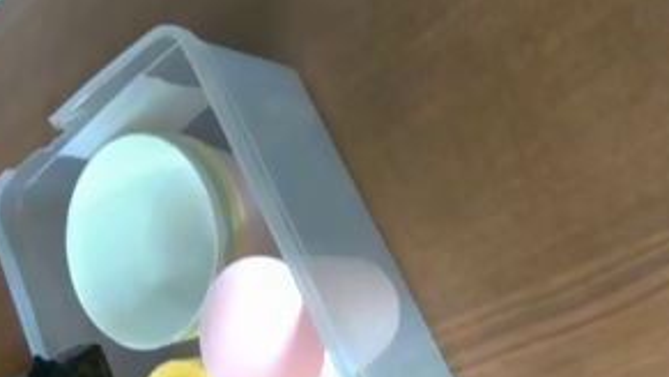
What is the depth value of point (x=385, y=10)? Answer in a sentence.
Along the camera's viewing axis, point (x=385, y=10) is 0.435 meters out.
Which sits closer to the camera, point (x=626, y=180) or point (x=81, y=240), in this frame? Answer in a sentence.
From the camera's viewpoint, the closer of point (x=626, y=180) and point (x=81, y=240) is point (x=626, y=180).
Depth reading at point (x=640, y=171)? Answer in a sentence.
In this image, the depth of point (x=640, y=171) is roughly 0.348 meters.
Given point (x=150, y=102) and point (x=644, y=274), return the one farther from the camera. Answer in a sentence.
Measured from the camera, the farther of point (x=150, y=102) and point (x=644, y=274) is point (x=150, y=102).
Tell me the distance between the camera and point (x=465, y=56). Answer in a sentence.
Point (x=465, y=56) has a depth from the camera of 0.404 meters.
Estimate, in the real 3D scene, the distance from point (x=640, y=171) to point (x=150, y=102). Answer in a sentence.
The distance from point (x=640, y=171) to point (x=150, y=102) is 0.277 meters.
Between point (x=81, y=240) and point (x=465, y=56), how far is it? Answer in a sentence.
Taking depth into account, point (x=465, y=56) and point (x=81, y=240) are 0.250 meters apart.
Length of the straight line joining point (x=385, y=10) and point (x=644, y=274)? Answer in a sentence.
The 3D distance between point (x=385, y=10) and point (x=644, y=274) comes to 0.210 meters.
